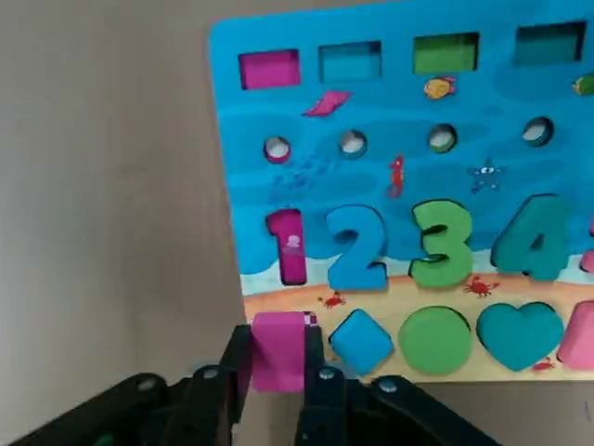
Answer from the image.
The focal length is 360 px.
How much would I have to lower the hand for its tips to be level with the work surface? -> approx. 2.9 cm
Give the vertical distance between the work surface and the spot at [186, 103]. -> approx. 0.0 cm
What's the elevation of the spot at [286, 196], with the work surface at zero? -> approx. 1.6 cm
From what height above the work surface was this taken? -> approx. 16.3 cm
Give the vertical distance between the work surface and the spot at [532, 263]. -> approx. 1.8 cm
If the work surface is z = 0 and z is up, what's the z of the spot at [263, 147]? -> approx. 1.6 cm
